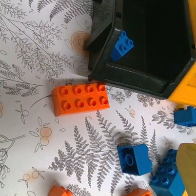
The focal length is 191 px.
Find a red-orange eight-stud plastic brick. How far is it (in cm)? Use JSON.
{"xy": [81, 99], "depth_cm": 21.6}
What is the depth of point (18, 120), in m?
0.200
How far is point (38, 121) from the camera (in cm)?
20.8
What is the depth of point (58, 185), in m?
0.197
